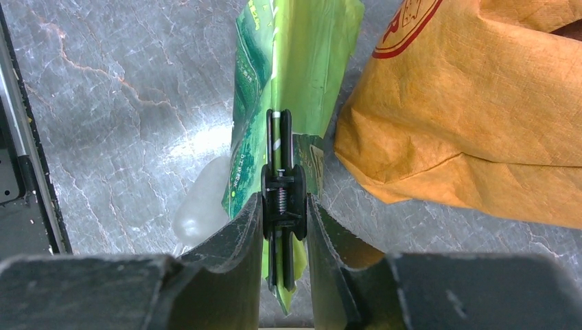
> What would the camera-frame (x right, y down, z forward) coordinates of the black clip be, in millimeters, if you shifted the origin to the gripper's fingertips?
-1, -6, -3
